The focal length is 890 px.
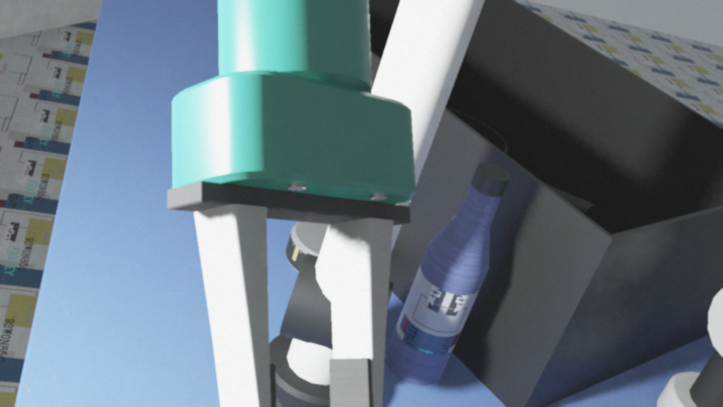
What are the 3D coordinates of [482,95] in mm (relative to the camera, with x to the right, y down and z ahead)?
(187, -167, 1370)

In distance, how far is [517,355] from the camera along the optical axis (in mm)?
857

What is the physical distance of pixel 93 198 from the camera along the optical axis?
974 mm

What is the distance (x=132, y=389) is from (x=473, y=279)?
1.030 feet

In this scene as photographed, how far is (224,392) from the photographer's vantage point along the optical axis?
257 mm

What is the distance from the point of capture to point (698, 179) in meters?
1.115

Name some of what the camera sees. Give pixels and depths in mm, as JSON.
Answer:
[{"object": "bottle", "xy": [447, 283], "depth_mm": 804}]

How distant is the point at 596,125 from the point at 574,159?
6.2 cm

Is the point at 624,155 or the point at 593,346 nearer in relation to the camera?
the point at 593,346

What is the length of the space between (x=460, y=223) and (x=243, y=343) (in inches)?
21.98

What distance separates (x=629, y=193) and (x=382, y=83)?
25.58 inches

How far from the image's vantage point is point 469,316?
900mm

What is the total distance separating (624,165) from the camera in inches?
46.97

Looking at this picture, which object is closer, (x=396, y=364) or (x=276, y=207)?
(x=276, y=207)

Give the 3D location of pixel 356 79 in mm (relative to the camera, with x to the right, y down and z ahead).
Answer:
(-2, -38, 271)

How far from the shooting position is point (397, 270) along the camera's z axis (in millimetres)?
975

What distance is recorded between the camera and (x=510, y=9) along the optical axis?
1.306 meters

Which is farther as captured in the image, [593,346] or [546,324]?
[593,346]
